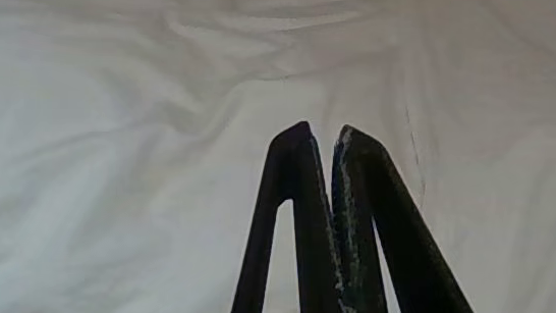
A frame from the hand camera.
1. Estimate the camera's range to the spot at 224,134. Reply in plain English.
The spot at 224,134 appears at a camera distance of 47.6 cm.
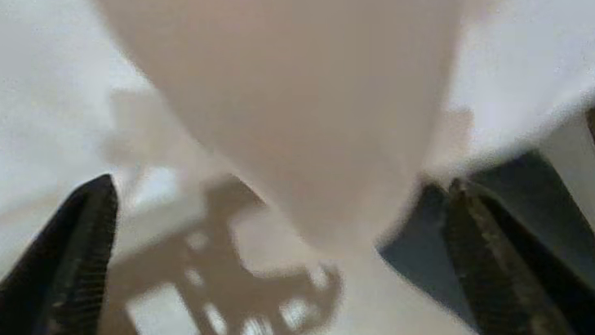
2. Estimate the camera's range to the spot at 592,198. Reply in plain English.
The spot at 592,198 appears at a camera distance of 73.7 cm.
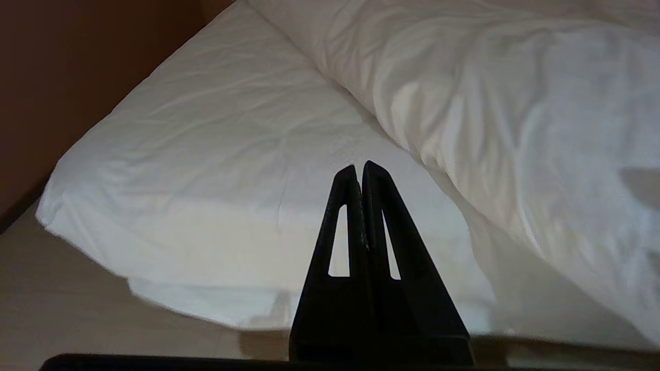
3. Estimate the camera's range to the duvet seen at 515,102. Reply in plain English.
The duvet seen at 515,102 appears at a camera distance of 38.1 cm.
